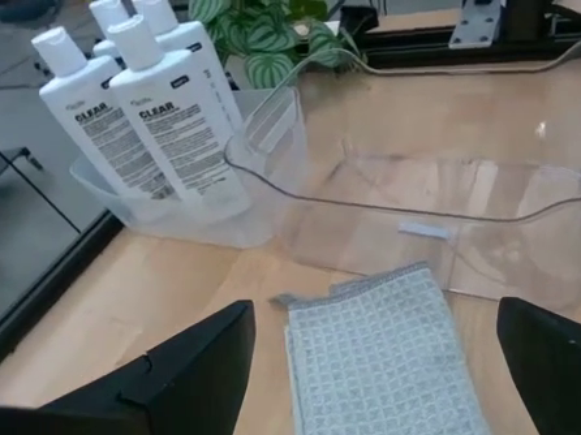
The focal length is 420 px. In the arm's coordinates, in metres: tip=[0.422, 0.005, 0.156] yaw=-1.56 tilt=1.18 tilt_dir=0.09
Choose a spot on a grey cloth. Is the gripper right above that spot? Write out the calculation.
Grey cloth: at (384, 358)
Going straight down, the gripper lands: below the picture
Gap right in the picture ≈ -0.006 m
Gap up in the picture ≈ 0.068 m
Picture right, in the arm's axes = (cos(yaw), sin(yaw)) = (cos(-1.56), sin(-1.56)) = (0.011, -1.000)
Picture up, in the arm's axes = (-sin(yaw), cos(yaw)) = (1.000, 0.011)
Move = gap right × picture right + gap up × picture up = -0.006 × (0.011, -1.000) + 0.068 × (1.000, 0.011) = (0.068, 0.007) m
New position = tip + move = (0.422, 0.005) + (0.068, 0.007) = (0.490, 0.012) m
Length of the move = √(0.068² + 0.007²) = 0.068 m
Lined up (within 0.02 m)? 0.068 ≥ 0.02, so no
